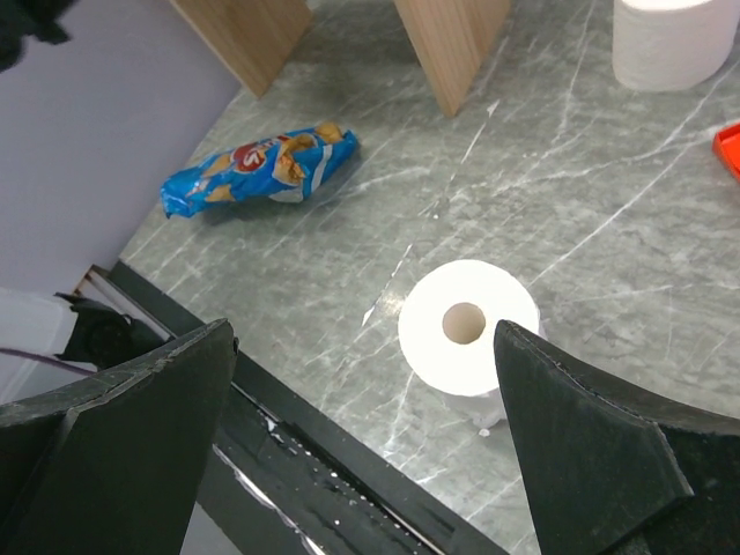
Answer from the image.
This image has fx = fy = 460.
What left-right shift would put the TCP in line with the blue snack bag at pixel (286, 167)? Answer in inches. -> left by 4.1
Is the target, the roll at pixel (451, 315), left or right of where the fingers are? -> right
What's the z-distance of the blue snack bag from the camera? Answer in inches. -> 20.5
